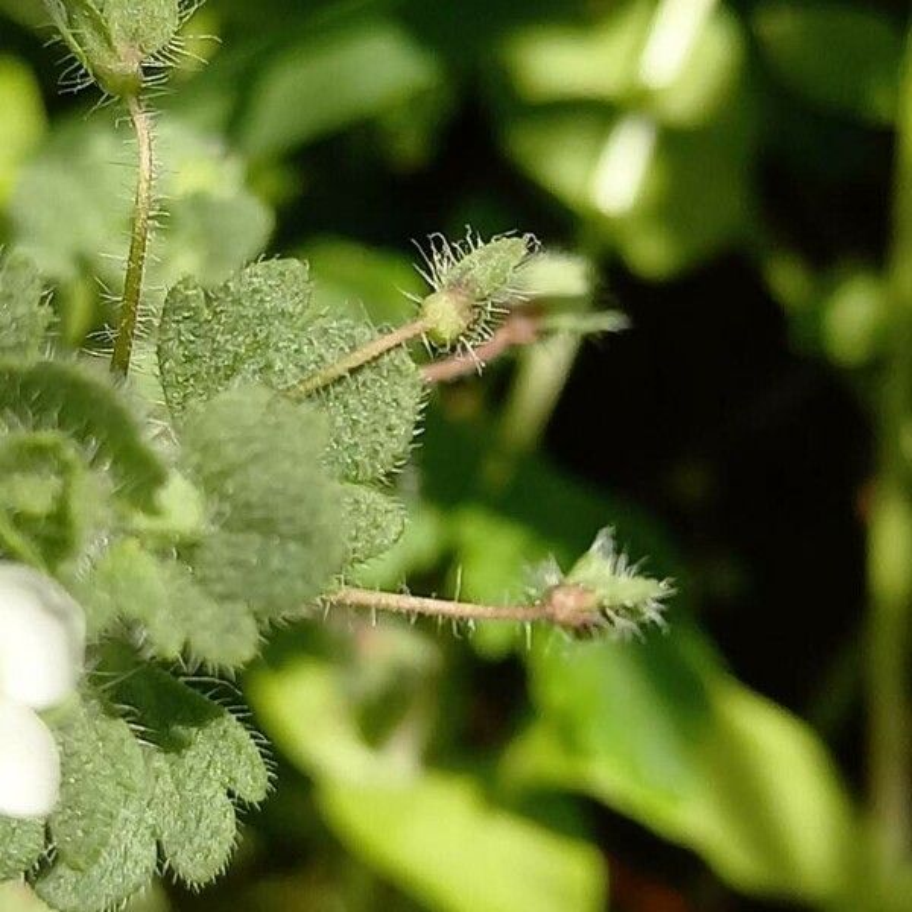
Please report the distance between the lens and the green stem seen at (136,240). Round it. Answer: 10 centimeters
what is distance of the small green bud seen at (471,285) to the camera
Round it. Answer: 11 centimeters
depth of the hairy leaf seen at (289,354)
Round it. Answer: 11 centimeters
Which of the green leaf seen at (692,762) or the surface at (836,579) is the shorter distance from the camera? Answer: The green leaf seen at (692,762)
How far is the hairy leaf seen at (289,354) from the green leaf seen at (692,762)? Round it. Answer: 6 centimeters
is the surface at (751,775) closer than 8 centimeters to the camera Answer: No
